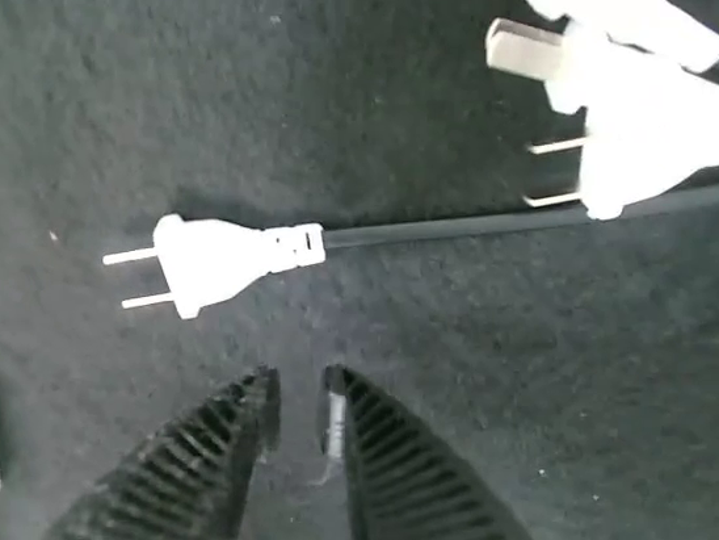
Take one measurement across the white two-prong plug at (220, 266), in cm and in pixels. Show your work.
Actual span ~ 2.2 cm
Edges: (201, 220), (234, 296)
Apparent span = sqrt((234 - 201)**2 + (296 - 220)**2) = 83 px
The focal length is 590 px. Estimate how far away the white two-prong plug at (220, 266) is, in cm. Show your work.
Depth = focal length * actual span / apparent span = 590 * 2.2 / 83 = 15.6 cm
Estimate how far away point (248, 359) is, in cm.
17.3
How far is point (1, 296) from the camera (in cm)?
16.8
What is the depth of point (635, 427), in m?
0.175
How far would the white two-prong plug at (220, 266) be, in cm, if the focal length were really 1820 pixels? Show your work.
Depth = focal length * actual span / apparent span = 1820 * 2.2 / 83 = 48.2 cm
